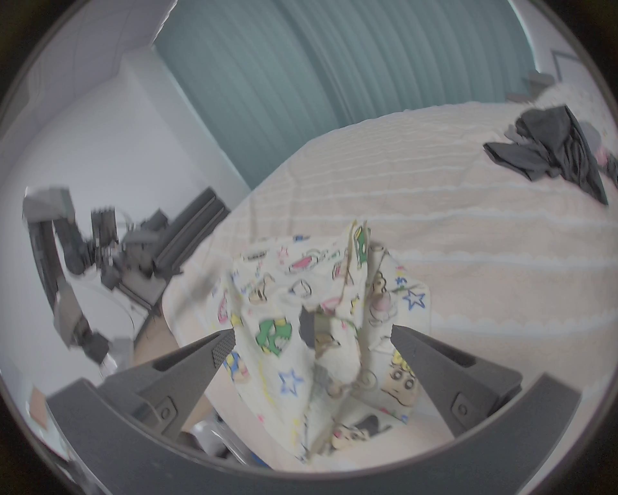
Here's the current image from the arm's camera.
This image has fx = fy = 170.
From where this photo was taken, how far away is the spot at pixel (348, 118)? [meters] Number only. 1.175
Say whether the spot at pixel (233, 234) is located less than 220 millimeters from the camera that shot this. no
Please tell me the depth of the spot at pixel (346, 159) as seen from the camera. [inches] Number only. 20.7
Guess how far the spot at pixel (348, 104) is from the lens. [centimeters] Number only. 107.7
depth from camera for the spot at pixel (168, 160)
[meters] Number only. 1.446
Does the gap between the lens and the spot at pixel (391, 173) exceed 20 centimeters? yes
